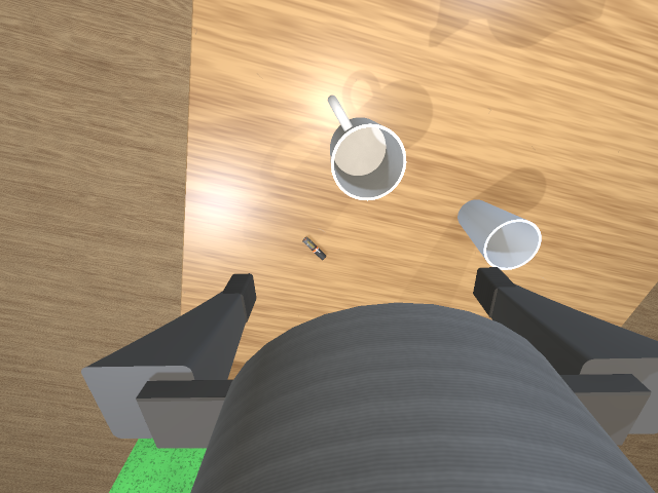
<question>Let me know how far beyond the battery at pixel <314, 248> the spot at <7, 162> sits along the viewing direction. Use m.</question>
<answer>It's 0.715 m deeper.</answer>
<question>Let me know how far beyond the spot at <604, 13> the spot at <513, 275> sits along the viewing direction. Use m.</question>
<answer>It's 0.152 m deeper.</answer>
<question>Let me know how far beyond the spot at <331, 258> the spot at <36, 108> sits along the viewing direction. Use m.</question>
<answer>It's 0.615 m deeper.</answer>
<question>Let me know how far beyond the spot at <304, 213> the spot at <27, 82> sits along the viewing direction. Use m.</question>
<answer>It's 0.613 m deeper.</answer>
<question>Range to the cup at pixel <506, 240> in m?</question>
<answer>Roughly 0.417 m.</answer>
